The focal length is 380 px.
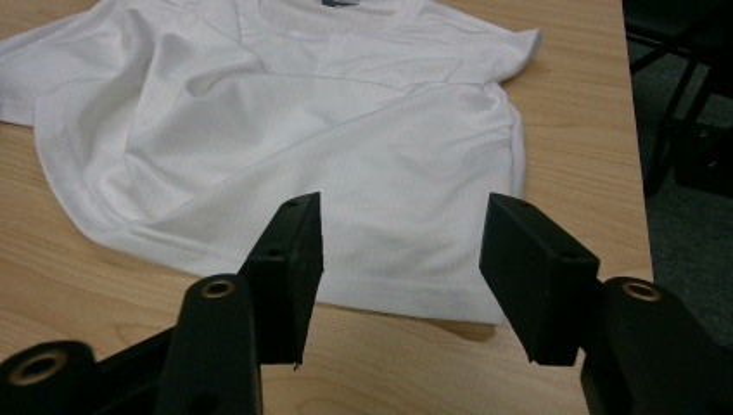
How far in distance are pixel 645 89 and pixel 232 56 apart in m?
1.570

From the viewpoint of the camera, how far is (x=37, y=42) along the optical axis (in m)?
0.299

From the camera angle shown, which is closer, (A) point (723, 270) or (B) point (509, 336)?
(B) point (509, 336)

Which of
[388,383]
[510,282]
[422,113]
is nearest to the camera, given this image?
[510,282]

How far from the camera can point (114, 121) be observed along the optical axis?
0.245 metres

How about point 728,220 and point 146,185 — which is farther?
point 728,220

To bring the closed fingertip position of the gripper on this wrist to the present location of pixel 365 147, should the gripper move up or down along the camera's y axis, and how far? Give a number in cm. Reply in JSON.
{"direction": "up", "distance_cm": 4.2}

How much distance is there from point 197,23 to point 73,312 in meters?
0.256

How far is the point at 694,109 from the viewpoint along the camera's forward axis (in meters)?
0.865

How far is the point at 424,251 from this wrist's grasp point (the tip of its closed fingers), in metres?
0.082

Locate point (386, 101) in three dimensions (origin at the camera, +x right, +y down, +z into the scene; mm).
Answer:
(14, -75, 265)

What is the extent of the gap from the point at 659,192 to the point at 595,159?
42.30 inches

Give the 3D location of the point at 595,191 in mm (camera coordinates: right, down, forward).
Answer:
(140, -10, 228)

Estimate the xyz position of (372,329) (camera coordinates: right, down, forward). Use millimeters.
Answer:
(3, 58, 178)

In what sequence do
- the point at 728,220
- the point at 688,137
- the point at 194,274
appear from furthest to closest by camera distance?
the point at 688,137 > the point at 728,220 > the point at 194,274

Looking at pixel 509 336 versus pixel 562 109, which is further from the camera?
pixel 562 109

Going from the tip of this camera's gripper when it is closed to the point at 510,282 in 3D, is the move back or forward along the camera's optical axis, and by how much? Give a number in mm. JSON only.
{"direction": "back", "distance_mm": 24}

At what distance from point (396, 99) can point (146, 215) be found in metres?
0.174

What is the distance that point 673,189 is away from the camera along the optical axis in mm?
1075

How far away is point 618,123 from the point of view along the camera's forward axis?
265 mm

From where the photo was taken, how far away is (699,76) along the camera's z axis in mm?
1323

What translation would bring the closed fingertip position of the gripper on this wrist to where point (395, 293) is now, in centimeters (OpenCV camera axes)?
(0.6, 3.6, 7.4)

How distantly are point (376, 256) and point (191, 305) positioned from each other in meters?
0.135

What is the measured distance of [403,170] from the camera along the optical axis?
0.721ft

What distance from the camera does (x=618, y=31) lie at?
341 mm

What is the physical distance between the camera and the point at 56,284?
0.190 m

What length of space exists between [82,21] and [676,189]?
1372 mm
